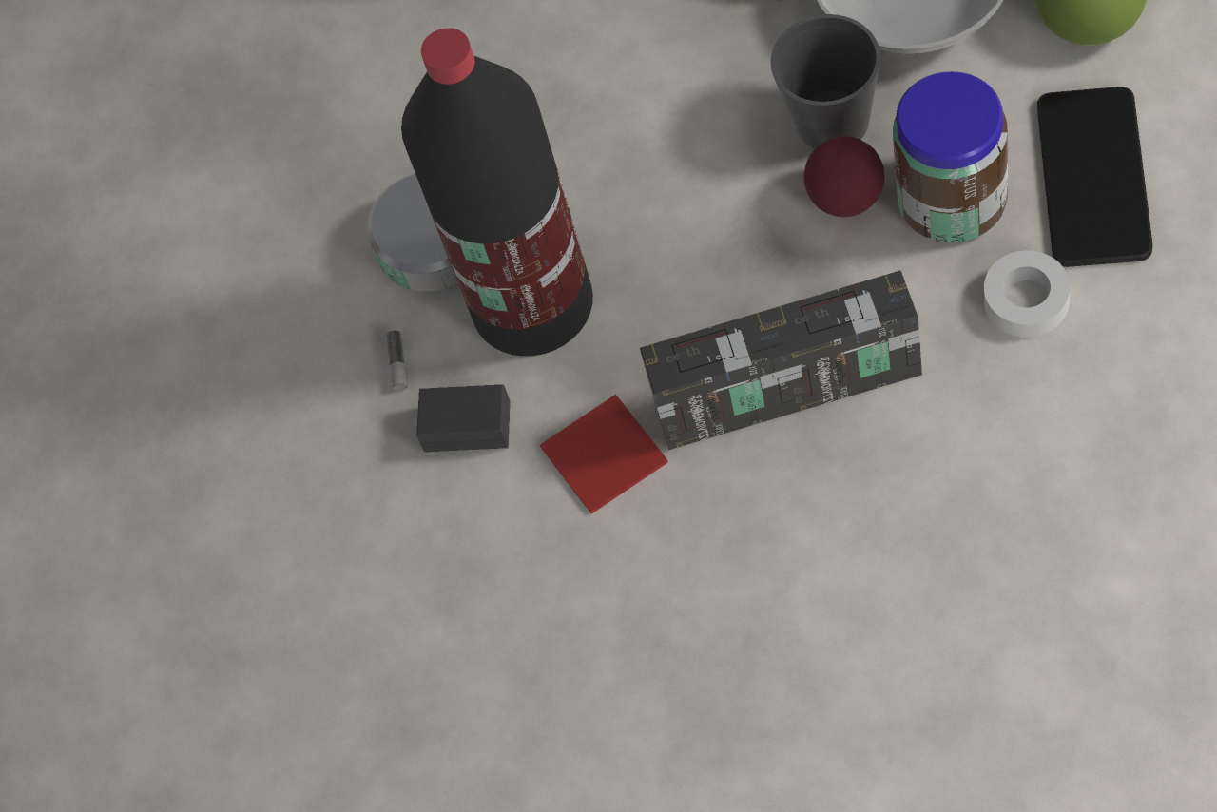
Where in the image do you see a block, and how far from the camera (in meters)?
(463, 417), 1.726 meters

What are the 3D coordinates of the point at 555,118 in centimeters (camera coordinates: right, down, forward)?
(-3.9, -21.2, 186.1)

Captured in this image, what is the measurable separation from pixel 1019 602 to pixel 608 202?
1.391ft

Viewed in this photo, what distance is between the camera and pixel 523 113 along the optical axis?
5.147 ft

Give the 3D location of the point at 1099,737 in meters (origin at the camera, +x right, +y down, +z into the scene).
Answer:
(0.309, 0.208, 1.590)

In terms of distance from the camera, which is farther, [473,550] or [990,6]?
[990,6]

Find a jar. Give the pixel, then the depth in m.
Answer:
(951, 157), 1.671 m

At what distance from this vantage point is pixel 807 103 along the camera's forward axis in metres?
1.74

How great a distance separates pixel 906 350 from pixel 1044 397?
0.10 metres

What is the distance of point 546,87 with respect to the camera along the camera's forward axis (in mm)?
1875

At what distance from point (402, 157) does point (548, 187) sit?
10.50 inches

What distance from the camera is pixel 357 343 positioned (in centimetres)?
179.7

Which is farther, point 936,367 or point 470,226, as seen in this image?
point 936,367

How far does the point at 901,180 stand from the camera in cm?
172.7

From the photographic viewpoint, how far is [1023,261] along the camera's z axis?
1730 mm

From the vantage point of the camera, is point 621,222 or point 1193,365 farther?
point 621,222

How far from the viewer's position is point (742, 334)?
5.452 feet

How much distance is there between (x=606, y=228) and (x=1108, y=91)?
1.212ft

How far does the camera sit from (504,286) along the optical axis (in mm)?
1686
